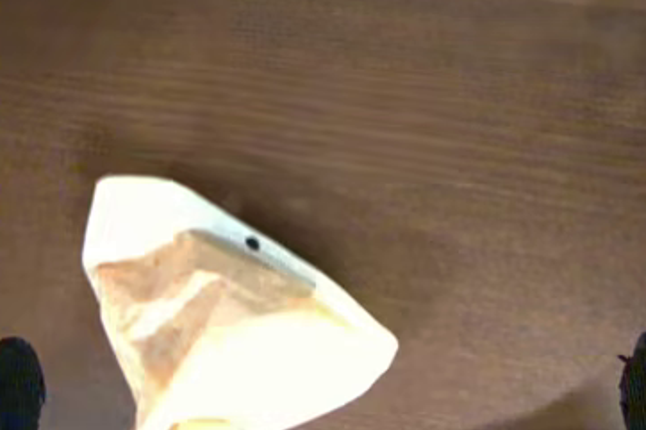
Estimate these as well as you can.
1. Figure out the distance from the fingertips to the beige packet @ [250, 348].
around 151 millimeters
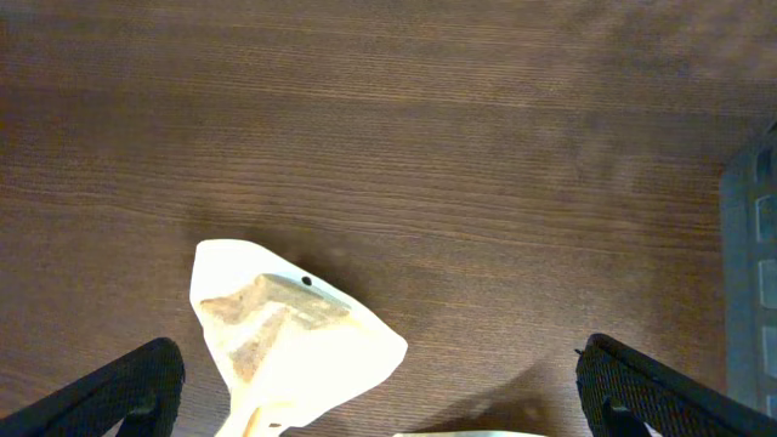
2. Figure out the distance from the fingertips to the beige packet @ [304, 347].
around 153 millimeters
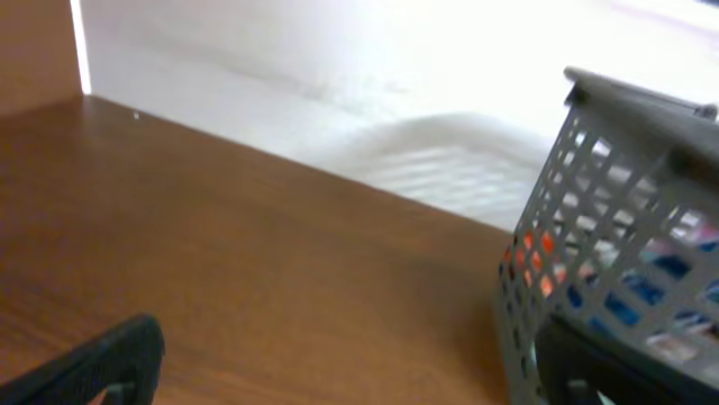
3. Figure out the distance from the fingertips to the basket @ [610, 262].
around 231 millimeters
